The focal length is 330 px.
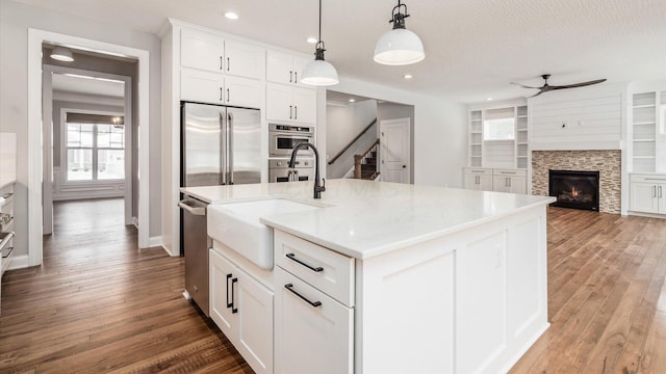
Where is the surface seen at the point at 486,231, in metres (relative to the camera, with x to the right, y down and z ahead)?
(0.73, 0.21, 1.58)

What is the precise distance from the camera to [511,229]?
5.85ft

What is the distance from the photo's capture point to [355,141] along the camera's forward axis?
32.2 ft

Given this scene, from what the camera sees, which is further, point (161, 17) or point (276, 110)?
point (276, 110)

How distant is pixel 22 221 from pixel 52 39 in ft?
6.28

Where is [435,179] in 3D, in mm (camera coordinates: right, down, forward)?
(2612, -199, 8430)

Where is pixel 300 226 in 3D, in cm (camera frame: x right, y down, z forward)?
(-13, 15, 126)

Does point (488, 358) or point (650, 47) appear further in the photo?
point (650, 47)

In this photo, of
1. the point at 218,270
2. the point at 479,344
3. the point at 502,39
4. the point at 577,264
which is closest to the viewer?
the point at 479,344

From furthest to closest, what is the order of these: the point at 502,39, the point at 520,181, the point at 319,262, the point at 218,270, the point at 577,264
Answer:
the point at 520,181
the point at 502,39
the point at 577,264
the point at 218,270
the point at 319,262

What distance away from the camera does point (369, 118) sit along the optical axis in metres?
10.4

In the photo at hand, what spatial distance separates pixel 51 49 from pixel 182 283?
404 centimetres

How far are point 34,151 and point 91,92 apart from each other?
588 cm

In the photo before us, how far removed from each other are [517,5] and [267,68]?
2982 millimetres

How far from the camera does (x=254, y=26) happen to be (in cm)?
383

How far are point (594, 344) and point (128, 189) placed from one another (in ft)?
20.8

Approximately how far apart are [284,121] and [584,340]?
13.0ft

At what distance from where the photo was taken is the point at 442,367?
1348 millimetres

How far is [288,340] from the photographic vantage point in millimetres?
1327

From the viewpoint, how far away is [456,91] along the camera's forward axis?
765 centimetres

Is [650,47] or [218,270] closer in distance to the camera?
[218,270]

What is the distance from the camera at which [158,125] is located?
13.7 feet

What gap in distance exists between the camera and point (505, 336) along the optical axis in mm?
1742
